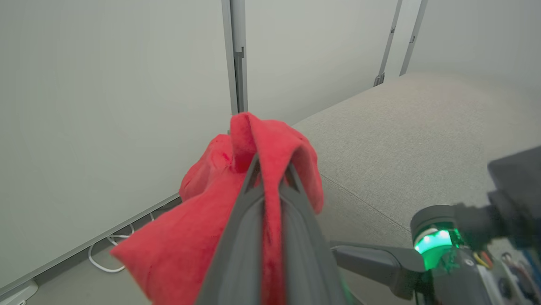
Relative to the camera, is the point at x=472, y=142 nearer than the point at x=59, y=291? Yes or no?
yes
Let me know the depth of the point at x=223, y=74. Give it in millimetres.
approximately 687 millimeters
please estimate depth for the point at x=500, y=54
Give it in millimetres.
approximately 894 millimeters
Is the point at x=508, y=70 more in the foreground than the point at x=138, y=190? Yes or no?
no
